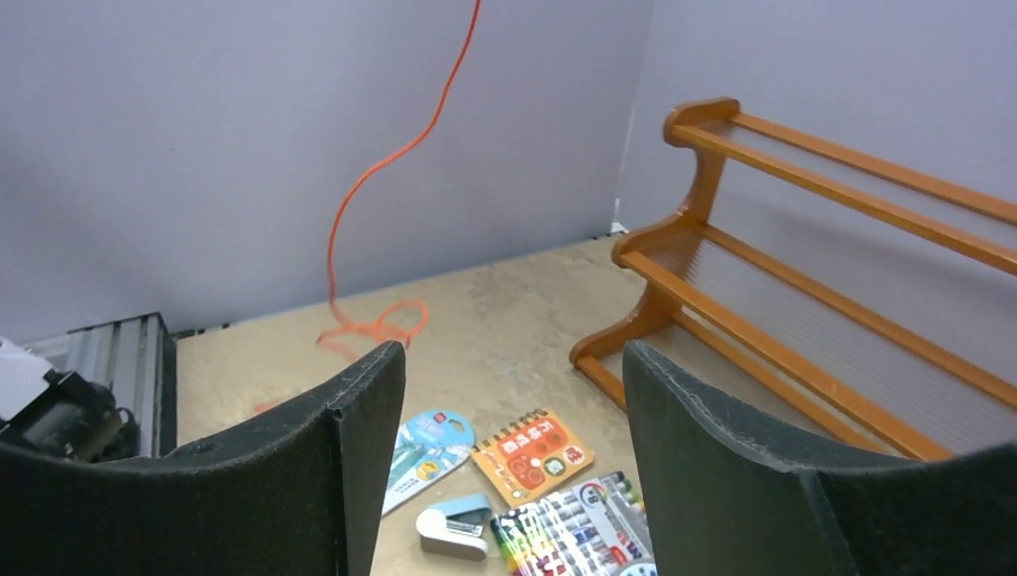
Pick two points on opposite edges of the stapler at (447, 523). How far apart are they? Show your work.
True size ≈ 5.7 cm
Edges: (416, 521), (482, 527)
Apparent size = sqrt((482 - 416)^2 + (527 - 521)^2) = 66 px
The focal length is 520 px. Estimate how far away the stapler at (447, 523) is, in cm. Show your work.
Depth = focal length * true size / apparent size = 520 * 5.7 / 66 = 44.9 cm
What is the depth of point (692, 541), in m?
0.092
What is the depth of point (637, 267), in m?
0.549
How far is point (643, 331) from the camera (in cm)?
68.1
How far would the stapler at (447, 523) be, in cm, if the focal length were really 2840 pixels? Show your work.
Depth = focal length * true size / apparent size = 2840 * 5.7 / 66 = 245.3 cm
